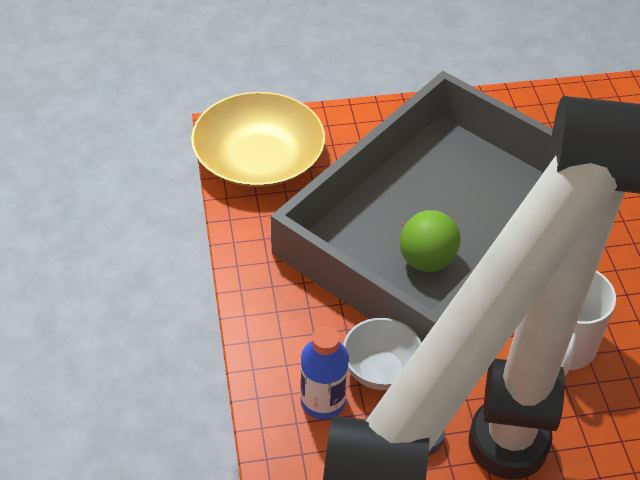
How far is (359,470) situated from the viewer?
31.22 inches

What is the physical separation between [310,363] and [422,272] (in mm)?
275

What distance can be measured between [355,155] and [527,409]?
18.36 inches

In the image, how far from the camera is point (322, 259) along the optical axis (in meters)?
1.34

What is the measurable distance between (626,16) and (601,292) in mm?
1903

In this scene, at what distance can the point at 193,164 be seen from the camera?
8.445 ft

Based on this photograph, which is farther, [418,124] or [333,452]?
[418,124]

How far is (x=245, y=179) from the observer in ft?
4.92

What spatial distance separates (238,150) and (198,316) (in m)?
0.81

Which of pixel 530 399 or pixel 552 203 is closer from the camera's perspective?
pixel 552 203

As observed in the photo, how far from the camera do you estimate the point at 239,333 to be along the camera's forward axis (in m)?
1.33

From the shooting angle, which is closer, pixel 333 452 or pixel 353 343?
pixel 333 452

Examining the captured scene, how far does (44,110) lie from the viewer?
8.818 feet

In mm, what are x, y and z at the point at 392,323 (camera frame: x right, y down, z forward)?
(89, 103, 1303)

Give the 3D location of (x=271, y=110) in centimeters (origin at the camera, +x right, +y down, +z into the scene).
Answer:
(-7.2, -19.2, 157.5)

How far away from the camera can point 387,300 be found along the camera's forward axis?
1299mm

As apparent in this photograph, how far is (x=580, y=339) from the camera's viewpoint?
1.26 metres

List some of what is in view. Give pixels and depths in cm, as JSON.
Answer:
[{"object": "bowl", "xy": [258, 138], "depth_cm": 155.9}]
